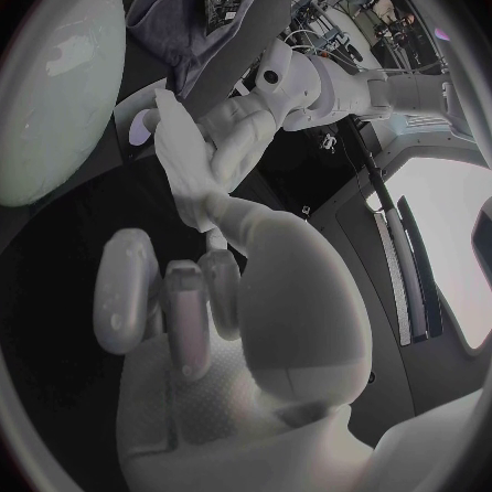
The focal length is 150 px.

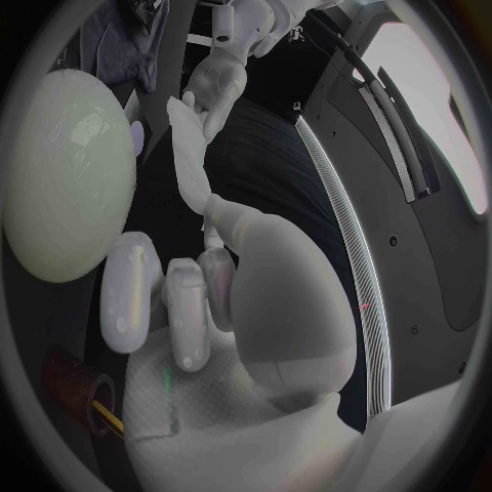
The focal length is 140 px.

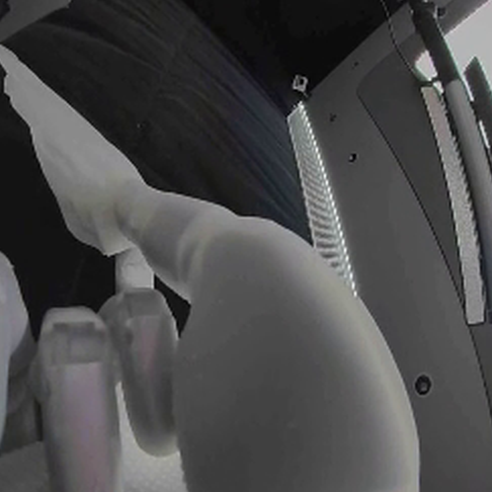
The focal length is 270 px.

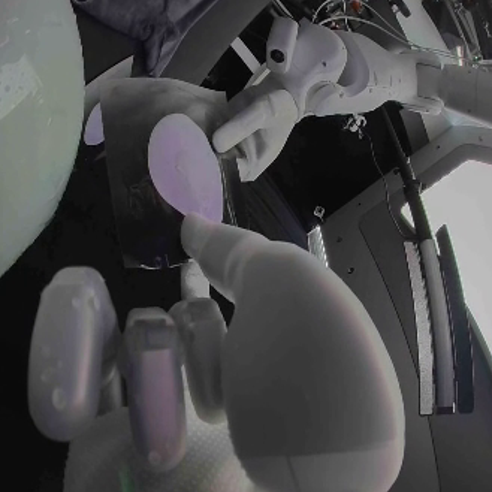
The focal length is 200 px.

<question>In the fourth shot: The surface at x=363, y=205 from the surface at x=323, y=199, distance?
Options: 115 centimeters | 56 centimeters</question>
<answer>56 centimeters</answer>
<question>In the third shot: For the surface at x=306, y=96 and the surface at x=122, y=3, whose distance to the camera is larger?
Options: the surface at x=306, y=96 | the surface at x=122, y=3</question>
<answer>the surface at x=306, y=96</answer>
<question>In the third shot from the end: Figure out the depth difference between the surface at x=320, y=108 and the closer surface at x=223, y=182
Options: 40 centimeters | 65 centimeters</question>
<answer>65 centimeters</answer>
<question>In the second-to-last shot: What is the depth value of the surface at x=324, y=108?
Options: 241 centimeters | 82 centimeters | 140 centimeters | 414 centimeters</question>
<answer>241 centimeters</answer>
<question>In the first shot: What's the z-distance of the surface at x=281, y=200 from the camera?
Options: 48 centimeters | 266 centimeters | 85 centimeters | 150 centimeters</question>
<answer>266 centimeters</answer>
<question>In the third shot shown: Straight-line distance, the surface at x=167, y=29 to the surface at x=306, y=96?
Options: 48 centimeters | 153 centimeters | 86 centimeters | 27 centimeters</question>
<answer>153 centimeters</answer>
